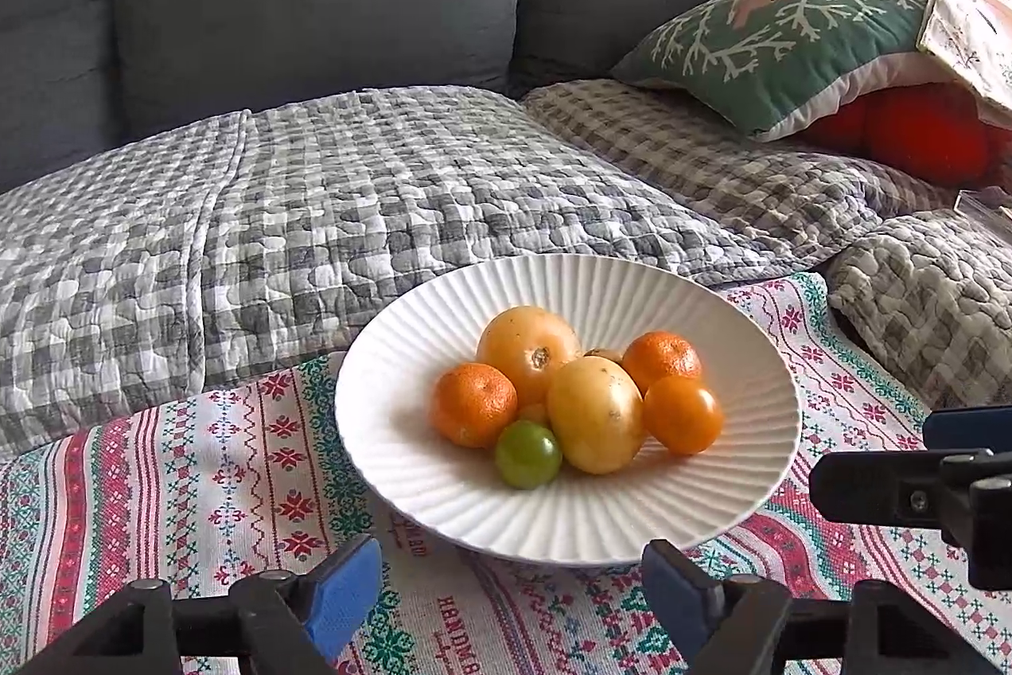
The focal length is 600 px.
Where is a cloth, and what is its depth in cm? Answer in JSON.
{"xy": [221, 485], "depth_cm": 25.4}
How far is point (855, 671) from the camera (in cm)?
6.2
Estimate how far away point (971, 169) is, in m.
0.425
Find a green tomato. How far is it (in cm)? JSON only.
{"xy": [527, 454], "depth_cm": 23.7}
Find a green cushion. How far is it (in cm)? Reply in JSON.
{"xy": [778, 51], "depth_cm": 41.4}
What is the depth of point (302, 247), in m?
0.329
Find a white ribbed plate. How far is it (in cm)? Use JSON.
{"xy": [579, 521], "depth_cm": 22.2}
